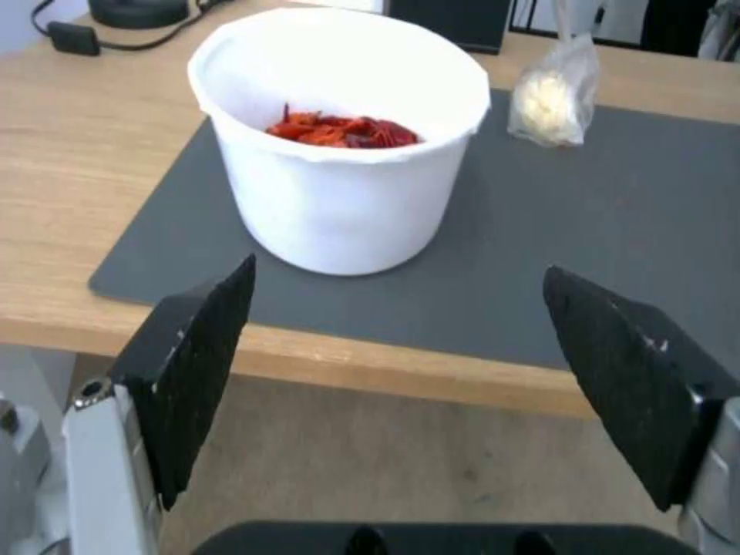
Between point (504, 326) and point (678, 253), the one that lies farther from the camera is point (678, 253).
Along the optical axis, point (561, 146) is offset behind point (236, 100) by 13.3 centimeters.
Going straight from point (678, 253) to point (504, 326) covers 21.3 centimeters.
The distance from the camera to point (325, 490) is 103.2 centimeters.
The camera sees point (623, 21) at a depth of 273.2 centimeters.
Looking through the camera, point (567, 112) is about 43.3 centimeters away.
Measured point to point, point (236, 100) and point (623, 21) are 339.4 centimeters apart.
